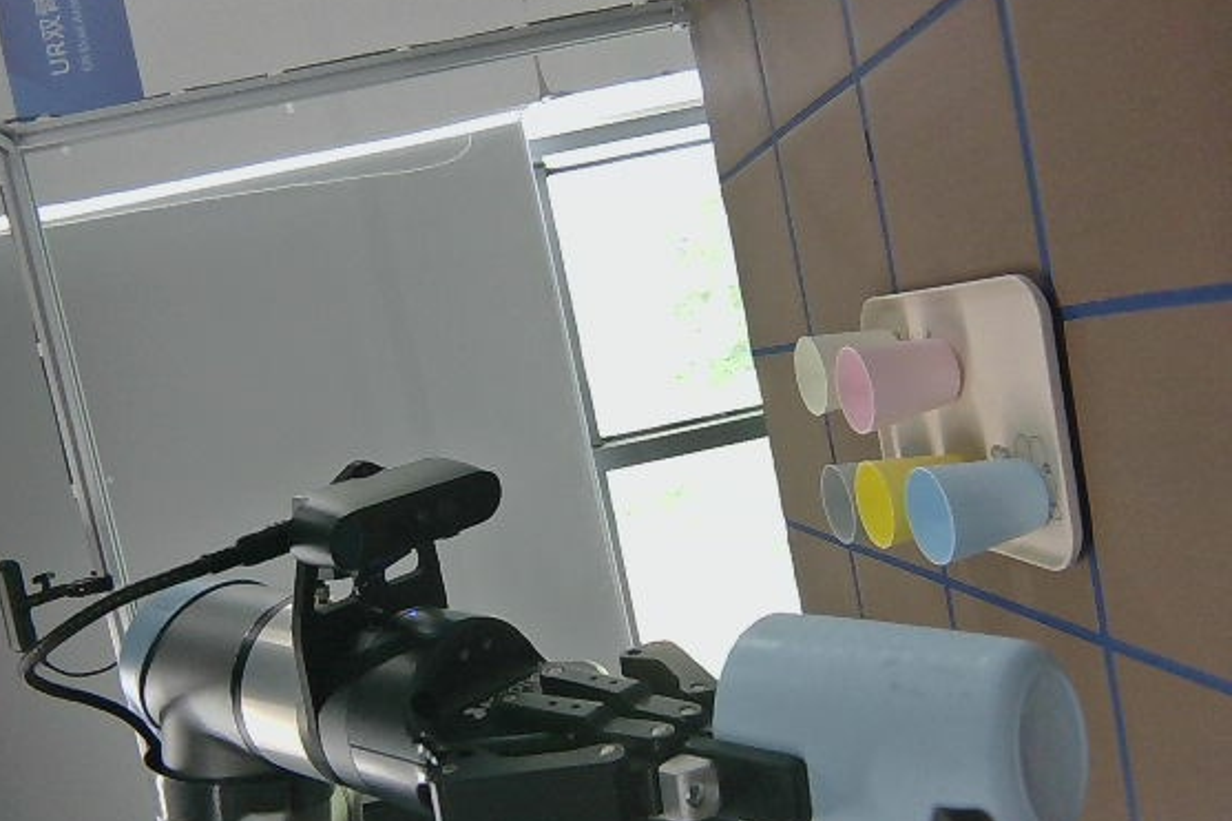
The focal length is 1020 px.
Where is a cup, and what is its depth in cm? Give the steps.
Position in the image: (969, 507)
Edges: (970, 464), (987, 549)
Size in the image = sqrt((987 - 970)^2 + (549 - 464)^2) = 87 px
Physical size ≈ 6.4 cm
Distance from the camera = focal length * physical size / size in the image = 1020 * 6.4 / 87 = 75.0 cm
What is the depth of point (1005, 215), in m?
0.746
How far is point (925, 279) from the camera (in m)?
0.887
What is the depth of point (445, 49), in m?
1.307
